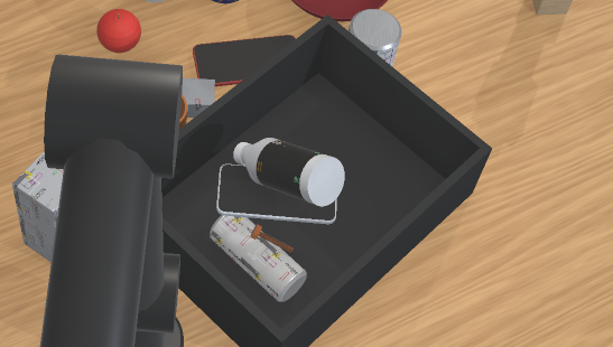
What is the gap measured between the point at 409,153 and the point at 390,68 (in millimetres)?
140

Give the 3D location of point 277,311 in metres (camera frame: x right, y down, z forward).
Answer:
(-0.038, 0.180, 1.581)

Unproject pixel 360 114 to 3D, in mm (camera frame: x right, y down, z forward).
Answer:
(78, -85, 1754)

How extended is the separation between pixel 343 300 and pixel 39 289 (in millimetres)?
394

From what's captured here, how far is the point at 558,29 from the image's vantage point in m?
1.88

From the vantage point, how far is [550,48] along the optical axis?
1857mm

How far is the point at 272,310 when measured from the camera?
158.1cm

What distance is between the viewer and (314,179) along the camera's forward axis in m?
1.50

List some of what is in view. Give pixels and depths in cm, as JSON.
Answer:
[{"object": "bottle", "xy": [293, 170], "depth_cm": 150.9}, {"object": "bolt", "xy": [269, 238], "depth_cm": 156.8}]

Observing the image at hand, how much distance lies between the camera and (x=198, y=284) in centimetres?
152.1

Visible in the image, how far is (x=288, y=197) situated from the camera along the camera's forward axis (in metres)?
1.60

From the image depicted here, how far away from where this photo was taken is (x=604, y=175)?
1.75 meters

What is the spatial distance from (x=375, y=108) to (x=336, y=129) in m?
0.06

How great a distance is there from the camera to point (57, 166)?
936mm
